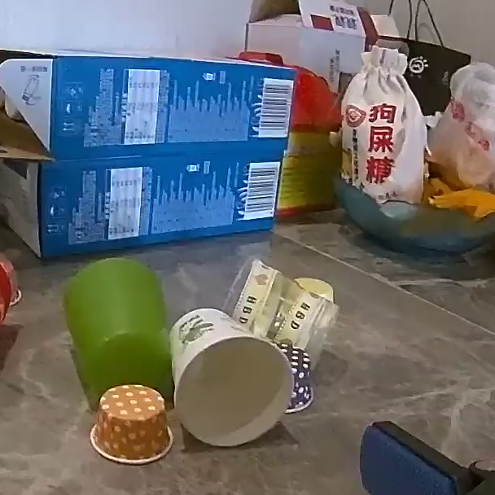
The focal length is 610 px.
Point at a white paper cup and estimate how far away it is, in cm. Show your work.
Position in the image: (233, 378)
Opposite edges: (174, 380), (291, 372)
Size in the image = √((291 - 174)² + (380 - 372)²) = 117 px
Physical size ≈ 6.9 cm
Depth = focal length × physical size / size in the image = 610 × 6.9 / 117 = 36.0 cm
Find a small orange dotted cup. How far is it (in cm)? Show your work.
Position in the image: (129, 432)
Opposite edges: (131, 385), (131, 463)
Size in the image = 463 - 385 = 78 px
Physical size ≈ 4.6 cm
Depth = focal length × physical size / size in the image = 610 × 4.6 / 78 = 36.0 cm
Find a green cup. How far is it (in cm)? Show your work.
Position in the image: (116, 315)
Opposite edges: (71, 336), (167, 326)
Size in the image = √((167 - 71)² + (336 - 326)²) = 97 px
Physical size ≈ 6.3 cm
Depth = focal length × physical size / size in the image = 610 × 6.3 / 97 = 39.6 cm
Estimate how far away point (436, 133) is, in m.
0.715
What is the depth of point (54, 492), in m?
0.311
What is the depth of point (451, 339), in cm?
49.9
